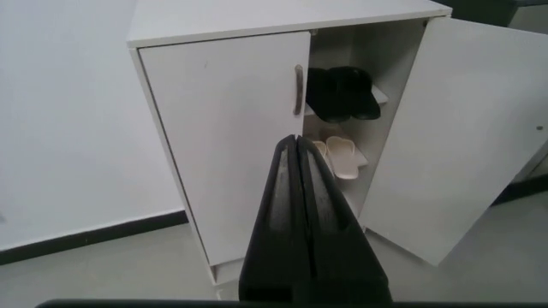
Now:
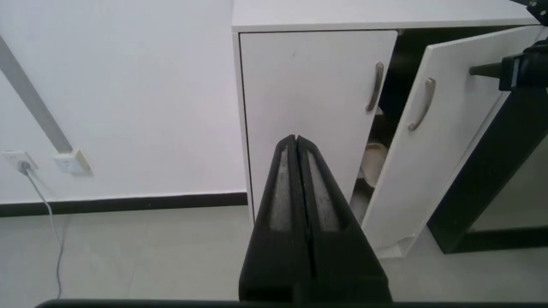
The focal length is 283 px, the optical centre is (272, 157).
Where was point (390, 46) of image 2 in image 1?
[305, 48]
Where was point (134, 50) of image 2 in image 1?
[32, 73]
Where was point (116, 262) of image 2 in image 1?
out of view
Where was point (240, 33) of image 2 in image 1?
[138, 49]
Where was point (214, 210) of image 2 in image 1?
[162, 233]
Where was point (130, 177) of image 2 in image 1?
[57, 214]
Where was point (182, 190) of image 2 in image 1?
[122, 218]
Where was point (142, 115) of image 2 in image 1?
[58, 144]
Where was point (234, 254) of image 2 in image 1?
[188, 278]
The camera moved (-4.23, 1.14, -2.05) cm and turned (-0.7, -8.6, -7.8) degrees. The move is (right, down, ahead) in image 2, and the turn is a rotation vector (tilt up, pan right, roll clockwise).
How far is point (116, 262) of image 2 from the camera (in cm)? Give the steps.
In image 1: out of view, so can't triangulate
Depth by eye: about 83.2 cm
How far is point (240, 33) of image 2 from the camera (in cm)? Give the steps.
In image 1: (138, 49)
Lens distortion: small
Without the rotation = (138, 49) rotated by (0.7, 8.6, 7.8) degrees = (201, 37)
Disparity in x = 201 - 240 = -39 px
Pixels from centre = 201 - 272 = -71 px
Depth = (focal length * move right - pixels from centre * move ahead) / disparity = (283 * (-4.23) - (-71) * (-2.05)) / (-39) = (-1197.09 - 145.55) / (-39) = -1342.64 / (-39) = 34.4 cm
